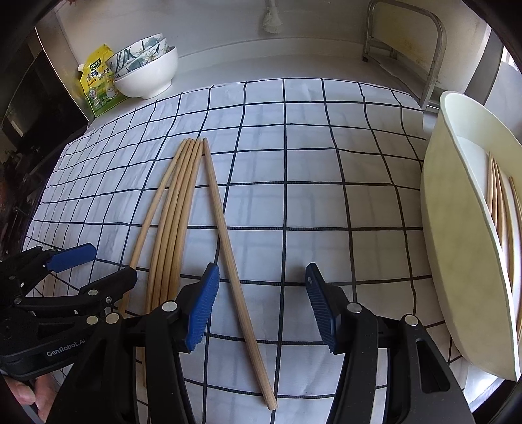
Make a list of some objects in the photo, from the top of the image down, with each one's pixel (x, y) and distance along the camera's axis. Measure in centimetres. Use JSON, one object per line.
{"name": "white ceramic bowl", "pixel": [148, 81], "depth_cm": 23.8}
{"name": "wooden chopstick", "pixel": [123, 305], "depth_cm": 12.5}
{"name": "wooden chopstick", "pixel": [258, 365], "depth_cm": 10.0}

